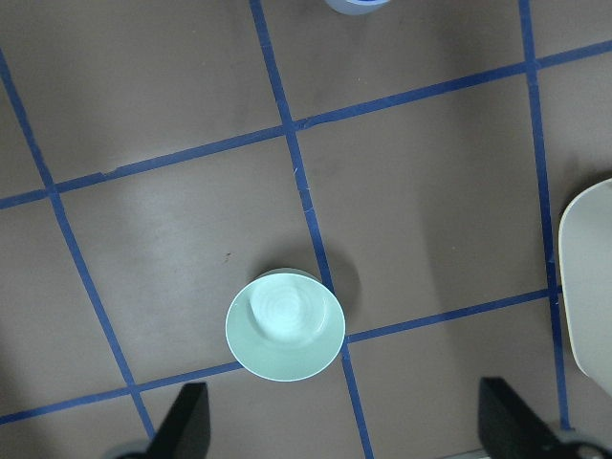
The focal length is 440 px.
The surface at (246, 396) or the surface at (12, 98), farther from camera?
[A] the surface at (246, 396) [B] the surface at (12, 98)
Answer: A
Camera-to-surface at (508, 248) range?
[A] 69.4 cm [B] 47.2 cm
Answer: B
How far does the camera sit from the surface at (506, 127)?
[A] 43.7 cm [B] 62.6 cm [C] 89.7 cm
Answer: A
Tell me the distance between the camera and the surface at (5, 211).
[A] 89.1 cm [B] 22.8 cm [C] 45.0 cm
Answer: C
